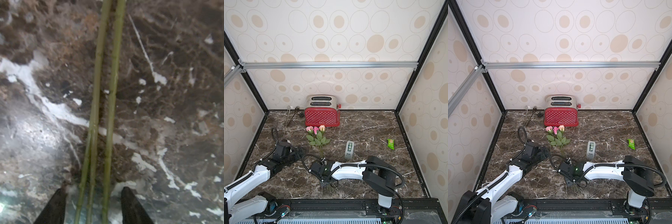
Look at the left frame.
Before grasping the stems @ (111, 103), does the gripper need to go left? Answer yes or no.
No

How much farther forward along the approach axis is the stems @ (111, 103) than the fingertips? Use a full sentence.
To be level with the stems @ (111, 103), the gripper must still advance 0.018 metres.

